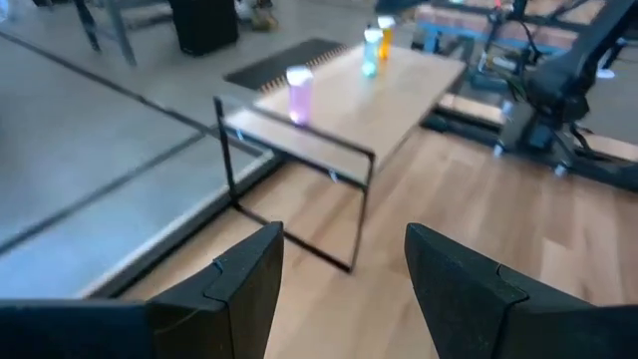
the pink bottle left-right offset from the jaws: Left by 0.037 meters.
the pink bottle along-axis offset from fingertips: 0.280 meters.
